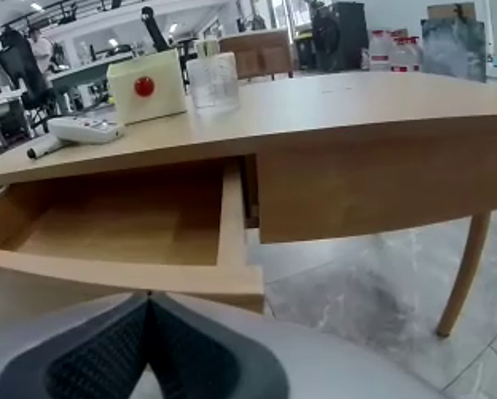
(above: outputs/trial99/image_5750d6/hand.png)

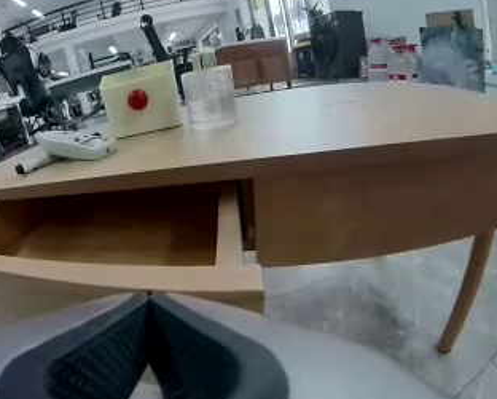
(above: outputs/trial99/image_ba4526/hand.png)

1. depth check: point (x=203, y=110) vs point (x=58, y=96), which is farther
Point (x=58, y=96).
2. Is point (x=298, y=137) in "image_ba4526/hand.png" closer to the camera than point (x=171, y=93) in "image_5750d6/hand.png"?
Yes.
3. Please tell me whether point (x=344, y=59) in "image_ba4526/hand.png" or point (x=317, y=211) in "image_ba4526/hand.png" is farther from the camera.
Point (x=344, y=59) in "image_ba4526/hand.png".
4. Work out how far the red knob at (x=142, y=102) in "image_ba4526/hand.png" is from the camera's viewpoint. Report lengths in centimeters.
Approximately 29.7 centimeters.
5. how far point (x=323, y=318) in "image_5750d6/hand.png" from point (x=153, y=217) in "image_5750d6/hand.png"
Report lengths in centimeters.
Approximately 47.3 centimeters.
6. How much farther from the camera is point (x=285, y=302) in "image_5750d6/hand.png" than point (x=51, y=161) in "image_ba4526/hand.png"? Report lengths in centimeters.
35.8 centimeters.
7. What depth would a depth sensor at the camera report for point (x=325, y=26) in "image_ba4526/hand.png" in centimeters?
Approximately 291.5 centimeters.
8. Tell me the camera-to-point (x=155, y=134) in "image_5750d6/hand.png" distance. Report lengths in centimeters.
Approximately 24.4 centimeters.
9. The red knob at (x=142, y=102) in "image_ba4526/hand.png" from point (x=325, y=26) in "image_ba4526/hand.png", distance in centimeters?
Approximately 358.2 centimeters.
